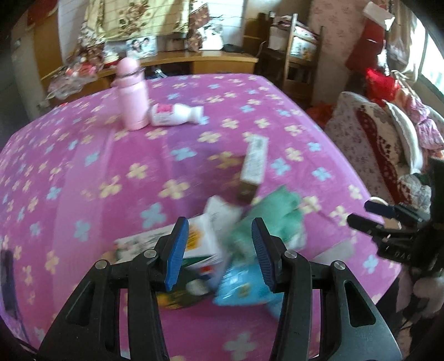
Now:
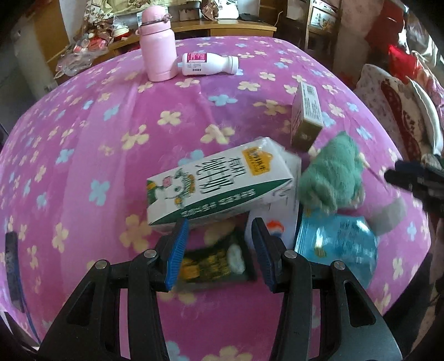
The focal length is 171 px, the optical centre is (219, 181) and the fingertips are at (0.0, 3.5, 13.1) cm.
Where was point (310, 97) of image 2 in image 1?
[258, 152]
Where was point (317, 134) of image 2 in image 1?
[255, 190]
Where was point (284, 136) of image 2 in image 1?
[231, 190]
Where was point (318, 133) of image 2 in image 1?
[258, 188]
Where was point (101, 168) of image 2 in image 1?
[83, 211]
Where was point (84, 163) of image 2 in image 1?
[70, 204]
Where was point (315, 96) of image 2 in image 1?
[263, 150]
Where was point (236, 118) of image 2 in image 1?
[191, 173]
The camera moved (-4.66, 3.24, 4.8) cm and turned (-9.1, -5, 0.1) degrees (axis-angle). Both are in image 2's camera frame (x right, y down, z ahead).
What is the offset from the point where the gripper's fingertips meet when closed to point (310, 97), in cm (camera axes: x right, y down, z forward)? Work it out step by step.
In image 1: (258, 152)
Lens distortion: too large to triangulate
Depth ~ 18.9 cm
Right of the camera ~ 12.5 cm
Down from the camera ~ -11.5 cm
Offset = (right, down, depth) - fingertips = (12.5, -11.5, 18.9) - (0.0, 3.5, 13.1) = (12.5, -15.0, 5.8) cm
Would the fingertips close on that exact spot? no
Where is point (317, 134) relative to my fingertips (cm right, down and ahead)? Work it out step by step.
In image 1: (255, 190)
Lens distortion: too large to triangulate
Depth ~ 17.5 cm
Right of the camera ~ 11.6 cm
Down from the camera ~ -5.6 cm
Offset = (right, down, depth) - fingertips = (11.6, -5.6, 17.5) - (0.0, 3.5, 13.1) = (11.6, -9.1, 4.4) cm
Would the fingertips close on that exact spot? no
